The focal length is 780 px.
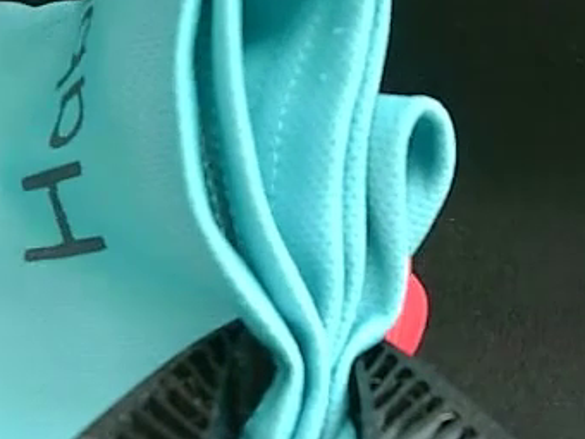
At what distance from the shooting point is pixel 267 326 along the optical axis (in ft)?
0.377

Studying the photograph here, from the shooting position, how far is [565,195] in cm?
26.4

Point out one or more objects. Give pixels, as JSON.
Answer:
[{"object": "red shirt", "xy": [410, 312]}]

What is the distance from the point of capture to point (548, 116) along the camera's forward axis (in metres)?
0.272

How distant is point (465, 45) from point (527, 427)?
5.03 inches

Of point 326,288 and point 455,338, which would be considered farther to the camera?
point 455,338

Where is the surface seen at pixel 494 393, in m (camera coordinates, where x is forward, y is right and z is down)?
(0.231, 0.060, 0.052)

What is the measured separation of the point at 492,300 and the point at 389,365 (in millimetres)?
132

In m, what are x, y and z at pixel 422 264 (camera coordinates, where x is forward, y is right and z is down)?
(0.236, 0.039, 0.014)

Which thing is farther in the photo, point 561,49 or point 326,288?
point 561,49

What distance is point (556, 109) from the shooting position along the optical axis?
275 mm

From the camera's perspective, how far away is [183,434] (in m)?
0.102

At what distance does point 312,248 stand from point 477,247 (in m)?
0.137

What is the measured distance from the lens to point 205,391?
0.110 m

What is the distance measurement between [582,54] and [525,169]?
5.9 cm

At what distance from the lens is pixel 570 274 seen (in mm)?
254

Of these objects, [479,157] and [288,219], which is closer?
[288,219]

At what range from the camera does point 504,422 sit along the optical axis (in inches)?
9.03
